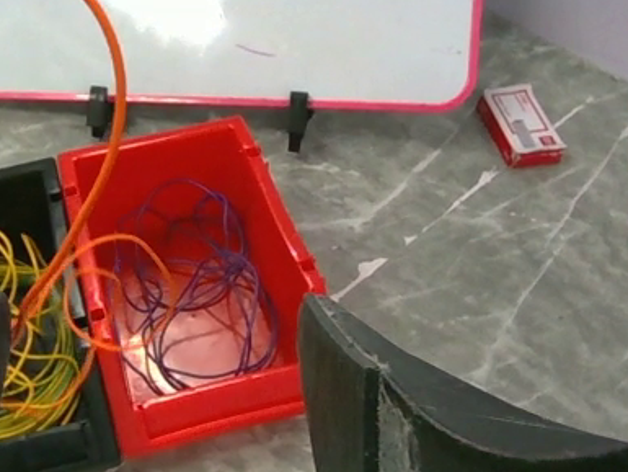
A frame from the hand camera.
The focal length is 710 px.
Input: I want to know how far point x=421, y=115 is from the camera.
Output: 57.4 centimetres.
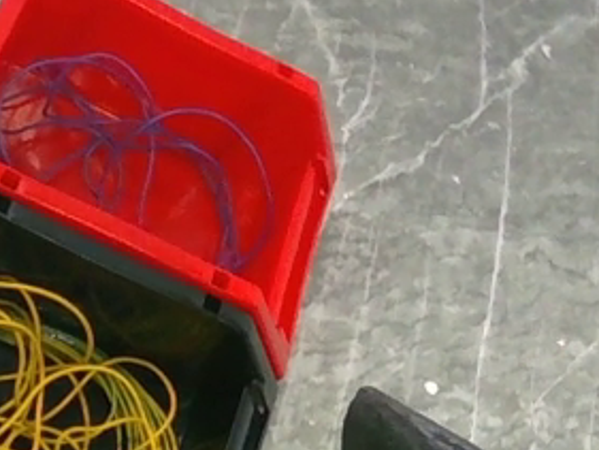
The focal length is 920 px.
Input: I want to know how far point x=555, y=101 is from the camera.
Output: 63.3 centimetres.
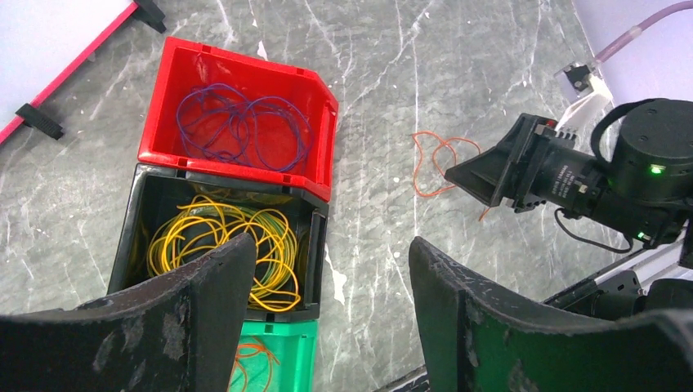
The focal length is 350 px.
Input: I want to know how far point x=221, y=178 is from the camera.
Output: 30.5 centimetres.
